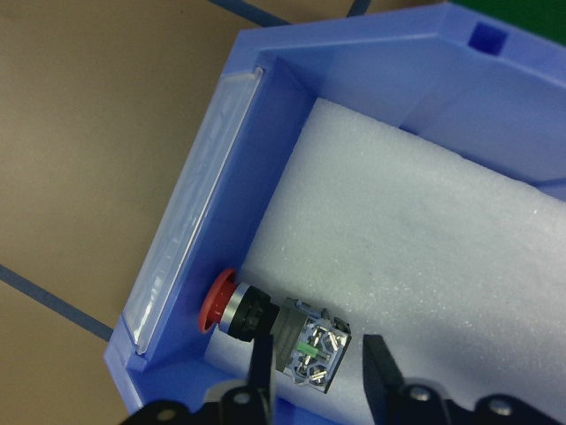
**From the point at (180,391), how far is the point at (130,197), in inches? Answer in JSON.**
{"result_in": 5.3}

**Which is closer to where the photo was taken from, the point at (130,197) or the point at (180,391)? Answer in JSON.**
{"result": "point at (180,391)"}

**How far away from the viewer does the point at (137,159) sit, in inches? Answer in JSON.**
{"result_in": 11.1}

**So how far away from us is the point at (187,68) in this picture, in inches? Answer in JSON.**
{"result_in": 11.0}

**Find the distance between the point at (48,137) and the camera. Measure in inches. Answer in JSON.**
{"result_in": 11.4}

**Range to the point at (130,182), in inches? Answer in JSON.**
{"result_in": 11.1}

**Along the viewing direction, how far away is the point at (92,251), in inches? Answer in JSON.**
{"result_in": 11.2}

